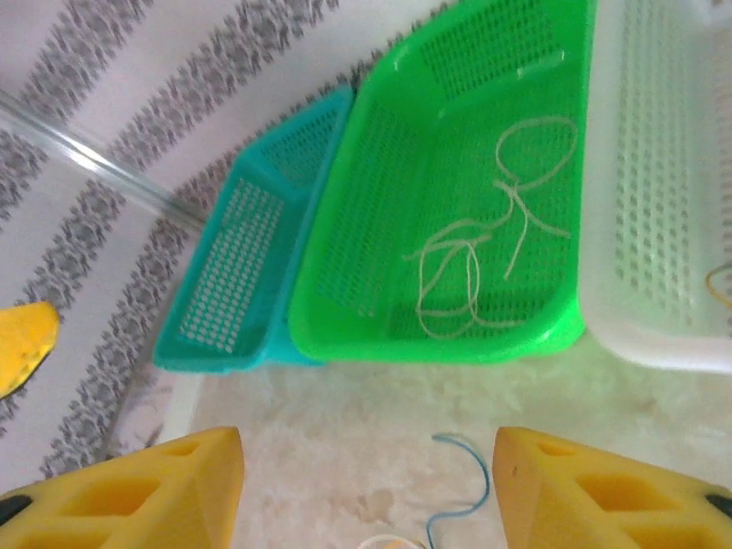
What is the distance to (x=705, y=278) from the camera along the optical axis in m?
0.270

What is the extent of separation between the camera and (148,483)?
0.228 feet

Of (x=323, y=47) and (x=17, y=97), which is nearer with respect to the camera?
(x=323, y=47)

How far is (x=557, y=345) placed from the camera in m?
0.303

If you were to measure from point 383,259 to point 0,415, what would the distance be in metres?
0.620

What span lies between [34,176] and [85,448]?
0.451 meters

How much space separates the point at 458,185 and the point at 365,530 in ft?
1.096

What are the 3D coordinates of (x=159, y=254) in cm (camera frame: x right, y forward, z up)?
(-39.8, 86.3, 4.8)

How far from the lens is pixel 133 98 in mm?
666

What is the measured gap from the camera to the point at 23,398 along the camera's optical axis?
26.40 inches

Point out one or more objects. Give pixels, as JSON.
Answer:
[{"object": "yellowish strand", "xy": [709, 285]}, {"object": "whitish cable", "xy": [475, 257]}]

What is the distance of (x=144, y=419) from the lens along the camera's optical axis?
0.650 metres

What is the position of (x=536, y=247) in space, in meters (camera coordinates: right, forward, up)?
(0.140, 0.369, 0.026)

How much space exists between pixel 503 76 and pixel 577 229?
291mm

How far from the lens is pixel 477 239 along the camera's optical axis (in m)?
0.416

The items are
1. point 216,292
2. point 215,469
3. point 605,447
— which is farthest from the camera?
point 216,292

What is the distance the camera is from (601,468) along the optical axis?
0.071 metres

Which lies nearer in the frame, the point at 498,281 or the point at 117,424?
the point at 498,281
